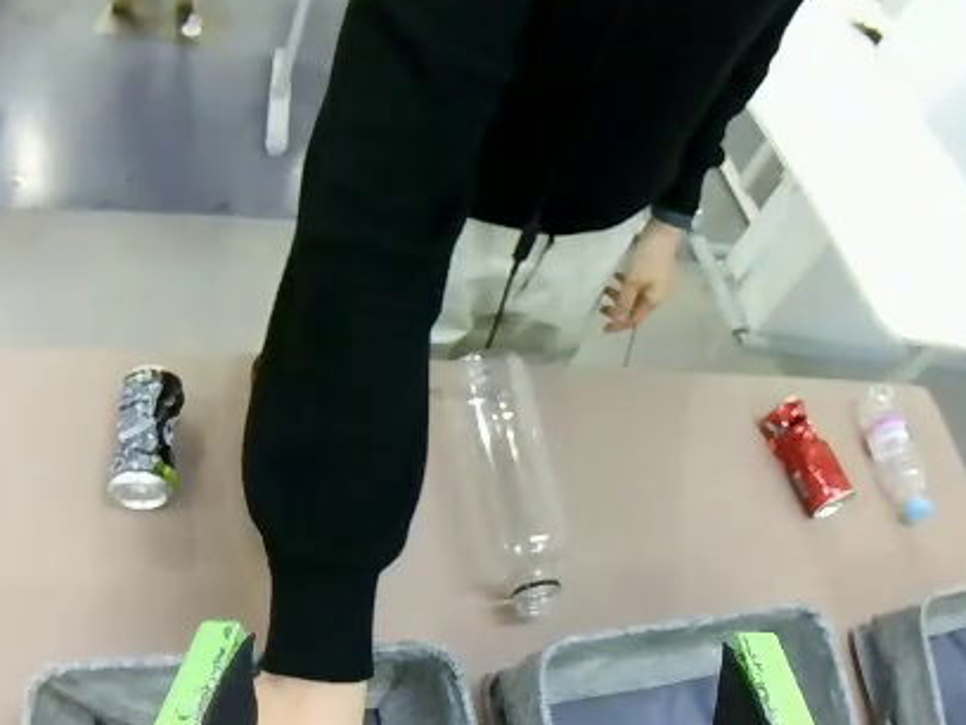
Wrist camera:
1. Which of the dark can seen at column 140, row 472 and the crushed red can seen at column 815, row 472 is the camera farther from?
The crushed red can.
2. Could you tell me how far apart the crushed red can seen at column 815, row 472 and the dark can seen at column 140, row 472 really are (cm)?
66.4 cm.
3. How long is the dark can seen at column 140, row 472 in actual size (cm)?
11.4 cm.
